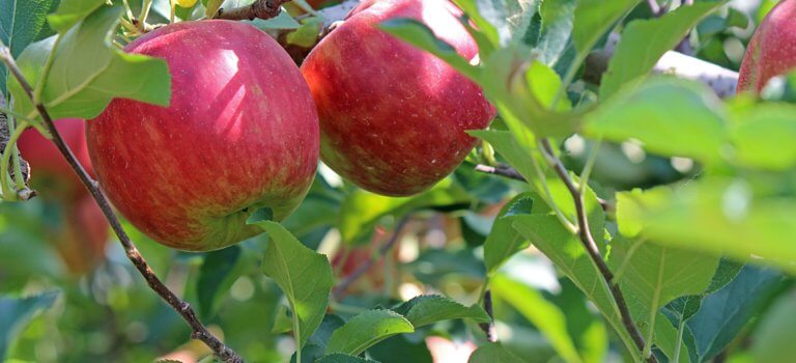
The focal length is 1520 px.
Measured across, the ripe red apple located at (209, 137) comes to 8 cm.
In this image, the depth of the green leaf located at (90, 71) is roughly 47 cm.
